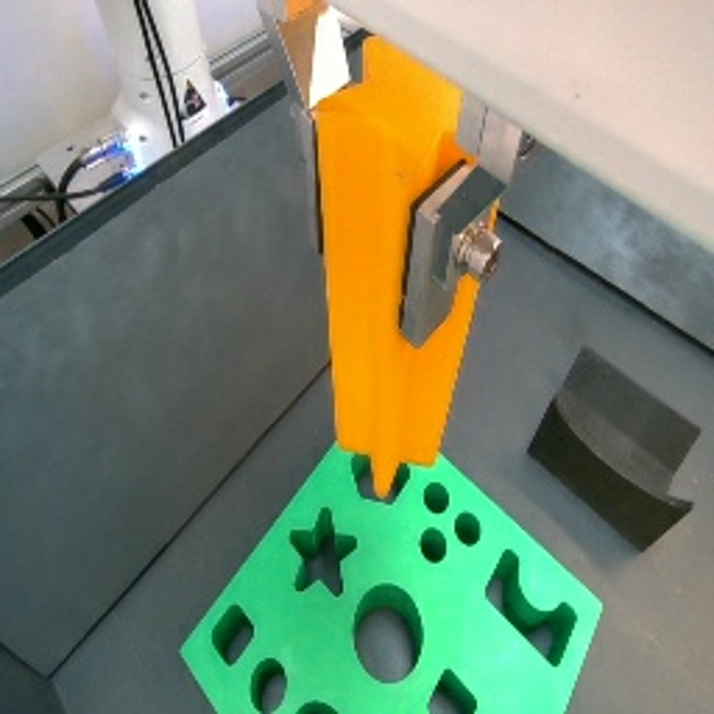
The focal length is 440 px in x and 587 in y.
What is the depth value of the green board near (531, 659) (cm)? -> About 31.7 centimeters from the camera.
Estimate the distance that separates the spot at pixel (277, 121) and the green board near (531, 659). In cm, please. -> Close to 43.6 centimeters.
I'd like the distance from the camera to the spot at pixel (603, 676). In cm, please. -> 35.5 centimeters or so.
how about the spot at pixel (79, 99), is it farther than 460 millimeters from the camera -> yes
